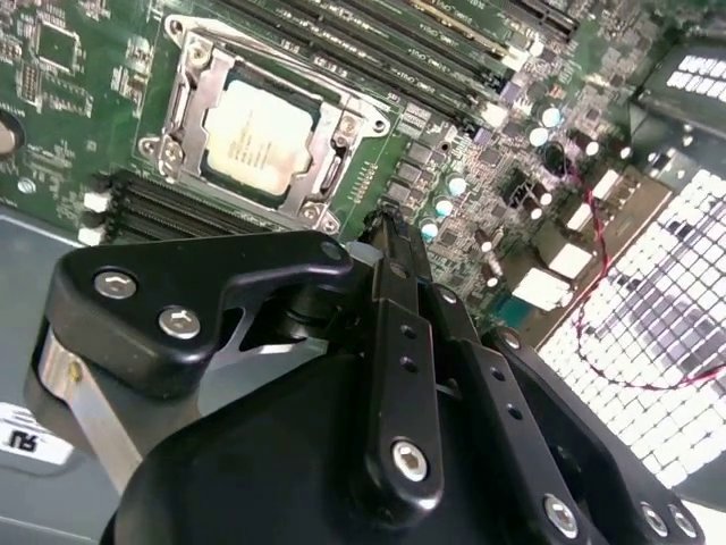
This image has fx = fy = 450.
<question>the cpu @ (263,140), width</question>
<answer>49 millimetres</answer>
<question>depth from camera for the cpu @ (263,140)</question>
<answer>203 millimetres</answer>
